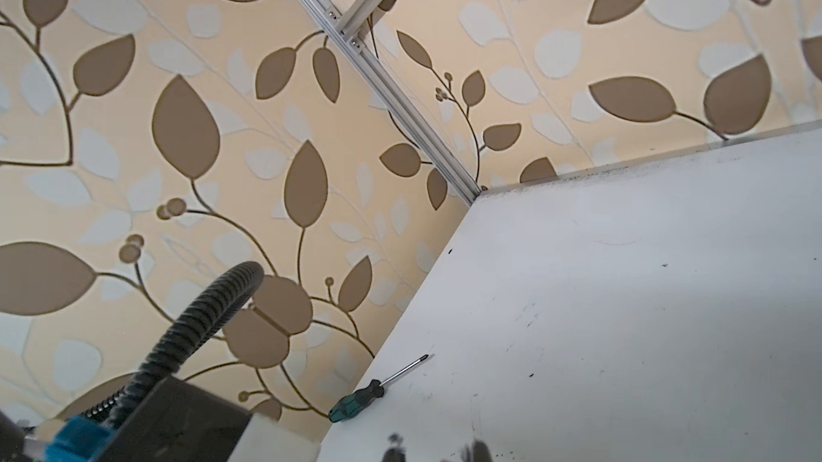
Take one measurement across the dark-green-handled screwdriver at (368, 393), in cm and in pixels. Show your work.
True size ≈ 19.7 cm
Endpoints: (330, 419), (428, 354)
Size in pixels = sqrt((428 - 330)^2 + (419 - 354)^2) = 118 px
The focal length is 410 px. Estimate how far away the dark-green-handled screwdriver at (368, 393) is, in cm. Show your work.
Depth = focal length * true size / size in pixels = 410 * 19.7 / 118 = 68.4 cm
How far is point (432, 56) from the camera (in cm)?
73.4
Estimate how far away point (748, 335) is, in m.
0.349
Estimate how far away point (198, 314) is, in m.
0.139
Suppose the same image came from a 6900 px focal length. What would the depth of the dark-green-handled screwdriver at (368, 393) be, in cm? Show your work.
Depth = focal length * true size / size in pixels = 6900 * 19.7 / 118 = 1151.9 cm
